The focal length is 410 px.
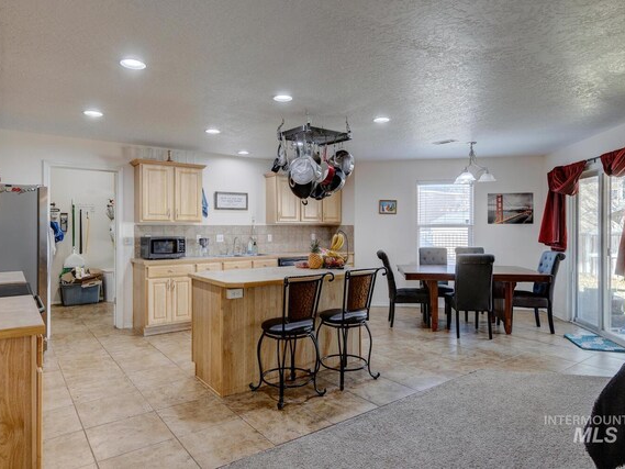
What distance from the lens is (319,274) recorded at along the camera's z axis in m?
3.26

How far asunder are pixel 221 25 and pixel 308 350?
266 centimetres

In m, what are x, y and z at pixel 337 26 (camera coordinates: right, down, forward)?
(0.14, -1.15, 2.27)

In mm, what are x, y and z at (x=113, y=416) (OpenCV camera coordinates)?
(-1387, 1270, 2825)

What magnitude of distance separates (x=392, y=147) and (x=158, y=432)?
14.7ft

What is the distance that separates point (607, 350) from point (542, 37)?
11.9ft

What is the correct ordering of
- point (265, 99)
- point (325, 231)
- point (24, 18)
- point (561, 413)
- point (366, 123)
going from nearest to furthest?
point (24, 18)
point (561, 413)
point (265, 99)
point (366, 123)
point (325, 231)

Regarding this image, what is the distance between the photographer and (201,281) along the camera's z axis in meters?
3.44

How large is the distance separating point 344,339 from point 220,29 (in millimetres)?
2455

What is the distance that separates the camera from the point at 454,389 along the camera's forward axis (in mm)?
3374

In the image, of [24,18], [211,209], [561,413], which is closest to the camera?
[24,18]

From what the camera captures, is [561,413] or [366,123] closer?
[561,413]

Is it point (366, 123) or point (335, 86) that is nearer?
point (335, 86)

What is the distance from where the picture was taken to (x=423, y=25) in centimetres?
227

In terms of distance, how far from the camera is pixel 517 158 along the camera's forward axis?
654cm

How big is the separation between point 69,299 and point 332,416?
571cm

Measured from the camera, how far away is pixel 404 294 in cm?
544

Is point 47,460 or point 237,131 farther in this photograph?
point 237,131

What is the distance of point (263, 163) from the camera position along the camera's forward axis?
21.5 feet

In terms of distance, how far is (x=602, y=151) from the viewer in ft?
16.2

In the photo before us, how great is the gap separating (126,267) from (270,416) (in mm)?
3384

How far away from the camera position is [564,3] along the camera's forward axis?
2061mm

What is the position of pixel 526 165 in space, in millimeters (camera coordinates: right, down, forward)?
(3346, -1084, 6524)
